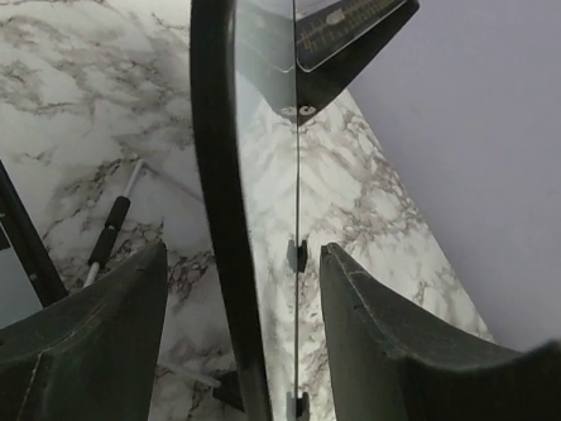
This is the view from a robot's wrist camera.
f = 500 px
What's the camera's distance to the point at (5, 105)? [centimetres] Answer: 30.1
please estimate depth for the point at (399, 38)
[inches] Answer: 34.3
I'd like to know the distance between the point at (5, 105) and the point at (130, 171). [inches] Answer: 3.7
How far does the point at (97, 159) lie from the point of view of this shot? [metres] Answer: 0.342
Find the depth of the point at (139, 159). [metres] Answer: 0.374
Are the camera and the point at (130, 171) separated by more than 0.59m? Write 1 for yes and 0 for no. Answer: 0
